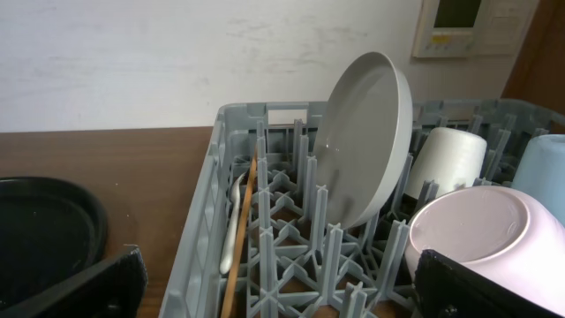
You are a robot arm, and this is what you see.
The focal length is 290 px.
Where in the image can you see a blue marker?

This photo doesn't show any blue marker.

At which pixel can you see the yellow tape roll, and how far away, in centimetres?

The camera can't see the yellow tape roll from here.

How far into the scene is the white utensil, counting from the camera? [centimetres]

Estimated at 29.7 cm.

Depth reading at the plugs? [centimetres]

I don't see any plugs in this image.

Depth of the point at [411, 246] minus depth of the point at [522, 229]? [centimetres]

by 3.7 cm

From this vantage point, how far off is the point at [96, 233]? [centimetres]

33.2 cm.

